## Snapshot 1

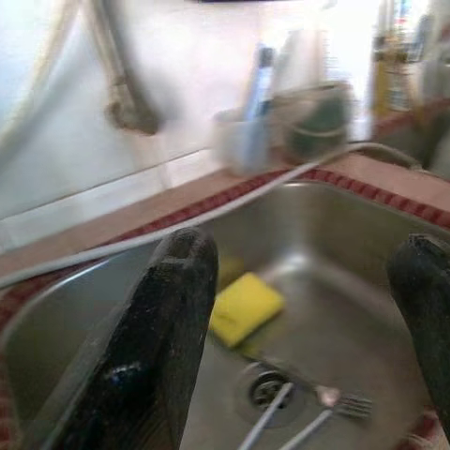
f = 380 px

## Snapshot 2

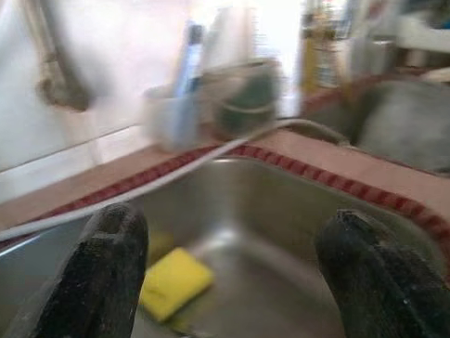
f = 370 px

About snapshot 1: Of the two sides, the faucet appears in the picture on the left.
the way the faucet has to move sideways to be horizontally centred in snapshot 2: right.
